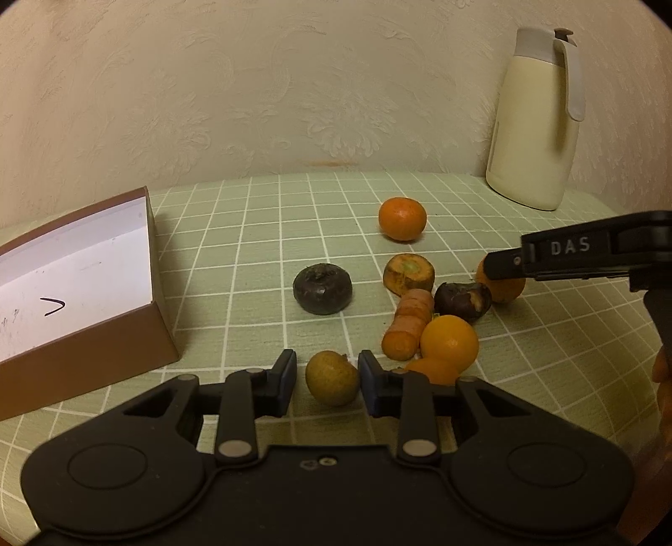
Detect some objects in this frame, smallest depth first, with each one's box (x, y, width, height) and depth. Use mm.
1. orange fruit: [405, 358, 54, 28], 139 mm
2. orange fruit: [420, 315, 59, 59], 153 mm
3. orange carrot: [381, 316, 45, 45], 169 mm
4. dark purple round vegetable: [434, 283, 58, 39], 176 mm
5. orange carrot: [395, 299, 37, 25], 183 mm
6. orange carrot: [402, 289, 32, 23], 189 mm
7. dark purple round vegetable: [293, 263, 59, 52], 197 mm
8. orange fruit: [475, 260, 51, 44], 199 mm
9. orange carrot: [383, 253, 52, 43], 206 mm
10. orange fruit: [378, 197, 49, 45], 260 mm
11. cream thermos jug: [486, 27, 99, 183], 288 mm

